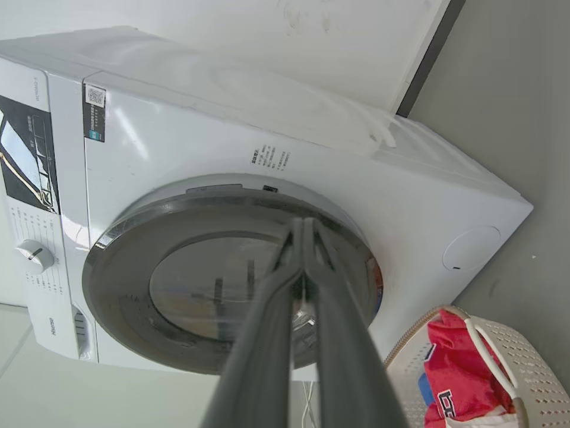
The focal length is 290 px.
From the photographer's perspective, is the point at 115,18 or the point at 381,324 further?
the point at 115,18

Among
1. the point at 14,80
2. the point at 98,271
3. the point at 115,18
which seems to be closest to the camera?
the point at 14,80

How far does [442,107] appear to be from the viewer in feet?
2.66

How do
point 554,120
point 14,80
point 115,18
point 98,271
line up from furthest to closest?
point 115,18 → point 554,120 → point 98,271 → point 14,80

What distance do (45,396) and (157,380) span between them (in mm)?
349

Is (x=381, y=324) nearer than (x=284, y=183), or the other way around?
(x=284, y=183)

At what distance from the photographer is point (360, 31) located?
2.709ft

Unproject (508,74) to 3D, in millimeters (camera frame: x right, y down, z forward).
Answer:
(494, -310, 611)

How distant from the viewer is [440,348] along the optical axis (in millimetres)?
486

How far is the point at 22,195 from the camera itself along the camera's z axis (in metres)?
0.42

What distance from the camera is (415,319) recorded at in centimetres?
63.1

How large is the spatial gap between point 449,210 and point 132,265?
498 mm

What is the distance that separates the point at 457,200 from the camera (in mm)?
455

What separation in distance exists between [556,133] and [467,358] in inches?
16.80

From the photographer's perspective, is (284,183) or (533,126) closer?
(284,183)

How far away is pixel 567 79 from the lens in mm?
484

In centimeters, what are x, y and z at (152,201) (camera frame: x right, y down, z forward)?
(-16.8, -1.6, 37.9)

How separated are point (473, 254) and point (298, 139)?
404 mm

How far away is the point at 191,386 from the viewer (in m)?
1.12

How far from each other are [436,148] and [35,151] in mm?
695

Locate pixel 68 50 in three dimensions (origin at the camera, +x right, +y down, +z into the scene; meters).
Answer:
(-0.289, -0.218, 0.392)

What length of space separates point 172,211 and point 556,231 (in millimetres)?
606

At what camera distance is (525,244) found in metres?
0.51
